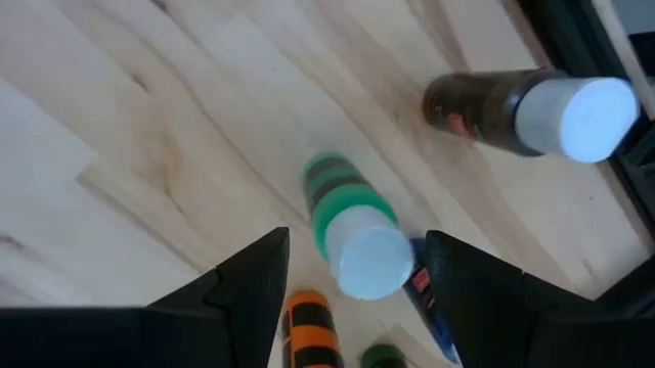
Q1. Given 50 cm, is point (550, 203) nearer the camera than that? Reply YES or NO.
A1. YES

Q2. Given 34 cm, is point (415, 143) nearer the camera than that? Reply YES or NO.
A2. YES

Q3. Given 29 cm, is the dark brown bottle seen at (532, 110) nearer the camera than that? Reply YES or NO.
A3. YES

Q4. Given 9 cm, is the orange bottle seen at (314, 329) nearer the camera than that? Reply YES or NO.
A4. NO

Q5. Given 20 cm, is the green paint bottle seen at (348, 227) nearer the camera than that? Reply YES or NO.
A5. YES

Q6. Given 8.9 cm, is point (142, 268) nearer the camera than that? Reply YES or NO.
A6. NO

